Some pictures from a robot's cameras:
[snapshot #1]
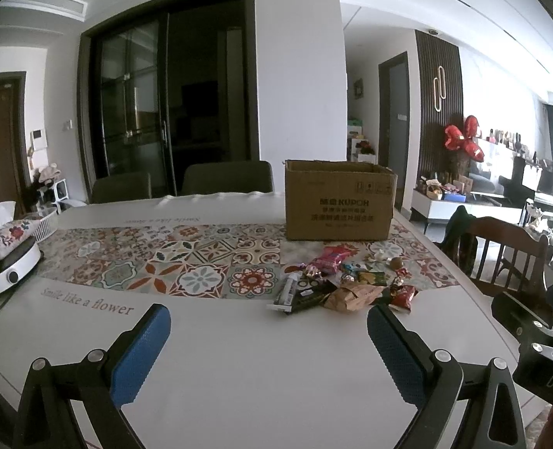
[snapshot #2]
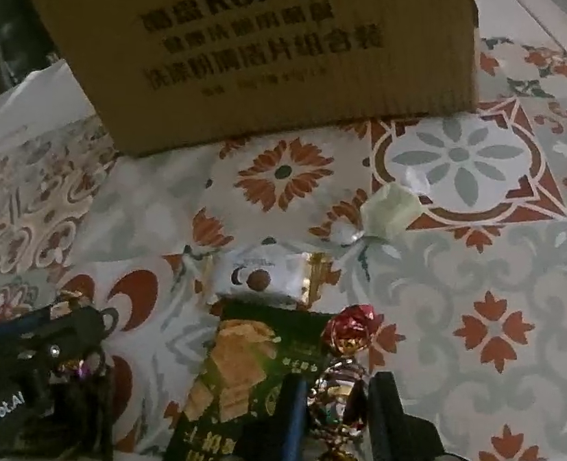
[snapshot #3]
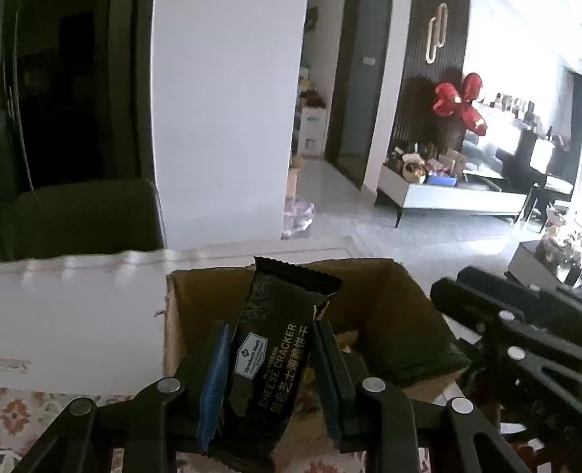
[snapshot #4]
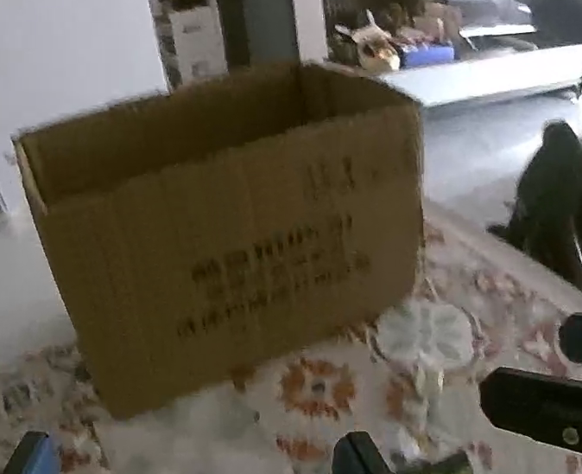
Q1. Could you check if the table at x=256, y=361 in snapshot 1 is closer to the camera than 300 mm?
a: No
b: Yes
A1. b

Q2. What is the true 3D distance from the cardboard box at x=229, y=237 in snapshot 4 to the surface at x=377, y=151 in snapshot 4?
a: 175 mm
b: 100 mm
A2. b

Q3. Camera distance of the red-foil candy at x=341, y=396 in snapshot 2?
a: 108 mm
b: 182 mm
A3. a

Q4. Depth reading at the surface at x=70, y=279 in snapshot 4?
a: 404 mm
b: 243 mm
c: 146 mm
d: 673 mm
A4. b

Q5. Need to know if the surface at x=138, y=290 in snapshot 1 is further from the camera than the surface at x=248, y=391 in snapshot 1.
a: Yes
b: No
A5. a

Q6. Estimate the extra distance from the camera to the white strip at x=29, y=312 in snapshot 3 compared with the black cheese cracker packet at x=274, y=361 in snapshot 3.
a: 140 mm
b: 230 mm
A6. b

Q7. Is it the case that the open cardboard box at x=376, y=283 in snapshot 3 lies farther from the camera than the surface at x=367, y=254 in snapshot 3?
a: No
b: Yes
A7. a

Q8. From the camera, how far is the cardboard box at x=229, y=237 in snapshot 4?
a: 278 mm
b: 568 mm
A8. a

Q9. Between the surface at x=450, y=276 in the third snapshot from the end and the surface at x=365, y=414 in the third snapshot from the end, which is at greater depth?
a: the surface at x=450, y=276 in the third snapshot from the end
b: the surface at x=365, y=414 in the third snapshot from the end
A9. a

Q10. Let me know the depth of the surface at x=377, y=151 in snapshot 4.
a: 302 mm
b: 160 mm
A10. a

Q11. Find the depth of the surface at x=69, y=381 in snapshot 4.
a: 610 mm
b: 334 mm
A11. b

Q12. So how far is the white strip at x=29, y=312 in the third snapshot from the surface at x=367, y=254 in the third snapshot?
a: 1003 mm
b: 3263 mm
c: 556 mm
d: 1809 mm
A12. d

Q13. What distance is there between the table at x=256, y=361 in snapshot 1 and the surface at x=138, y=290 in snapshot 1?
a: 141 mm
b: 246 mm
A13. b

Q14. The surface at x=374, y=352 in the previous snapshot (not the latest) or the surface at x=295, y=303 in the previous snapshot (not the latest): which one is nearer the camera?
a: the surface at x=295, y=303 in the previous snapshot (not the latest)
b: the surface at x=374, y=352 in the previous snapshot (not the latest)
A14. a

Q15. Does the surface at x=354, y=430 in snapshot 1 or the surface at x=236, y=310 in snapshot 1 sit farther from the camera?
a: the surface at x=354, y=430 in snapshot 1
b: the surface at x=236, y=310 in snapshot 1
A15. b

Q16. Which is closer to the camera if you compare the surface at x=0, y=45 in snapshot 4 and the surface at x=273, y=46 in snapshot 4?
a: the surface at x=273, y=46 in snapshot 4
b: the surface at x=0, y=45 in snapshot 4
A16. b

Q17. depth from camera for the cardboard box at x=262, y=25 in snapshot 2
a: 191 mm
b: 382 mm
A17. a

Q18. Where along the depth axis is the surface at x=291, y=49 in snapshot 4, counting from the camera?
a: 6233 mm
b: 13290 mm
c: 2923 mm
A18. c

